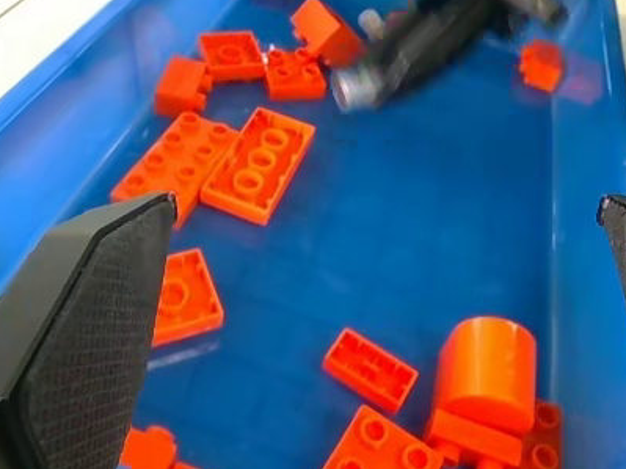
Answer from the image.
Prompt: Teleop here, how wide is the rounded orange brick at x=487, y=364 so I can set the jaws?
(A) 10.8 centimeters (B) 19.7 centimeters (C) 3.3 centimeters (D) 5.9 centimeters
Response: C

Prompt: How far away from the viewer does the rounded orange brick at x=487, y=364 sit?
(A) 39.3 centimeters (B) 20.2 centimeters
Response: B

